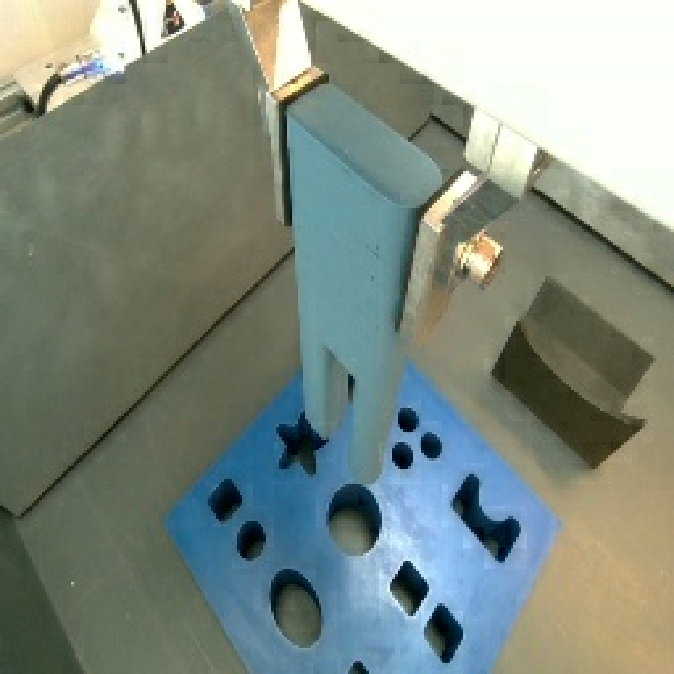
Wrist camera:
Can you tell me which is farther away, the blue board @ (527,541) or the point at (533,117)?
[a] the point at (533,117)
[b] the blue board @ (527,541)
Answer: b
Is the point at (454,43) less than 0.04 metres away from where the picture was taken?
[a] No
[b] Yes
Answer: a
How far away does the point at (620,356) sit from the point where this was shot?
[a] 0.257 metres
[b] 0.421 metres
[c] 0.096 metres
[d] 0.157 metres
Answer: b
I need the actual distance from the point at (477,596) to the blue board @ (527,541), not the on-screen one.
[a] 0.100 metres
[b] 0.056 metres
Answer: b
